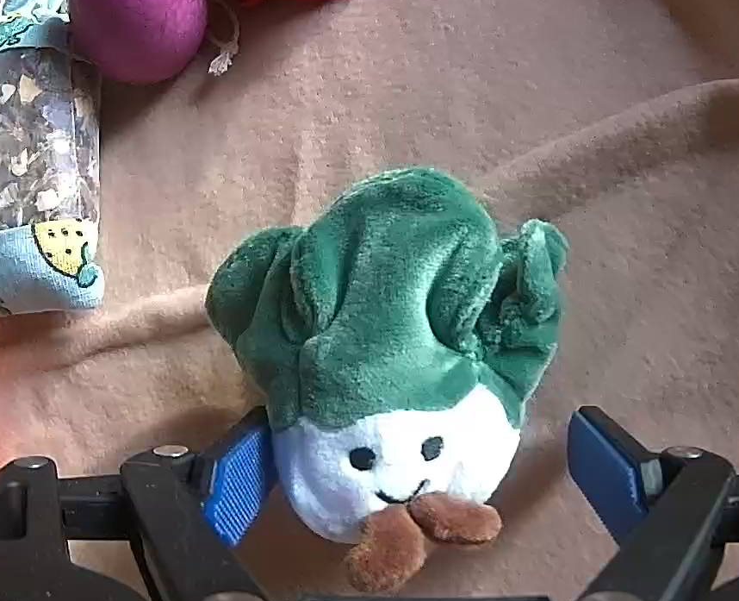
[request] the depth at point column 659, row 125?
[reply] 14.9 cm
[request] Camera distance of point column 301, row 100?
[reply] 17.8 cm
[request] How far away from the viewer does point column 575, row 349 sit?
[reply] 15.1 cm
[request] dist point column 360, row 219 to point column 393, row 560?
[reply] 5.8 cm
[request] Going by depth from the camera, is point column 162, row 480 the nearer one relative to point column 360, row 219? Yes or no?
[reply] yes
[request] Compute the depth of point column 393, row 560 in camera coordinates.
[reply] 10.4 cm
[request] What's the straight distance from point column 575, row 349 over to point column 561, row 511?
[reply] 4.1 cm
[request] How far does point column 561, row 511 lie from the point of view of this shot?
[reply] 15.0 cm
